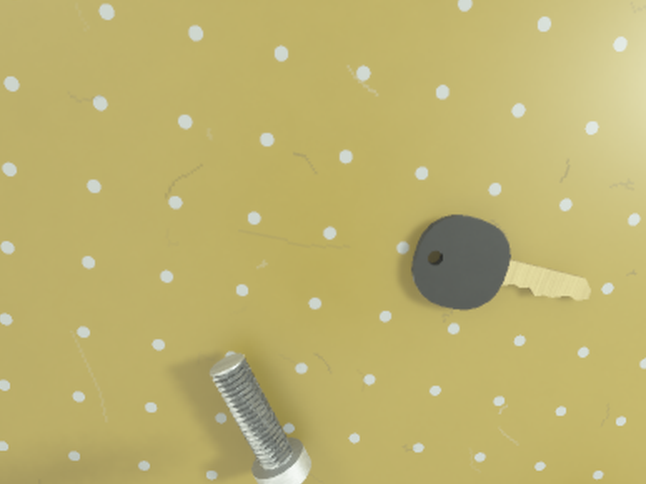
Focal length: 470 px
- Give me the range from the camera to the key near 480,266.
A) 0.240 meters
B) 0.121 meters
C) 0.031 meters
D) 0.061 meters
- B)
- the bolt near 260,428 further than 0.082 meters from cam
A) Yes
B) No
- A)
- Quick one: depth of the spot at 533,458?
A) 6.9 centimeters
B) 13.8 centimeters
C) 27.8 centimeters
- B)
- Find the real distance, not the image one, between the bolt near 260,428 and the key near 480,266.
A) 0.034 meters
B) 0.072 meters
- B)
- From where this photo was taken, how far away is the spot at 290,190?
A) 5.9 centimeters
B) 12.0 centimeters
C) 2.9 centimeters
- B)
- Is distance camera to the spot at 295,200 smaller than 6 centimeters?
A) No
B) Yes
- A)
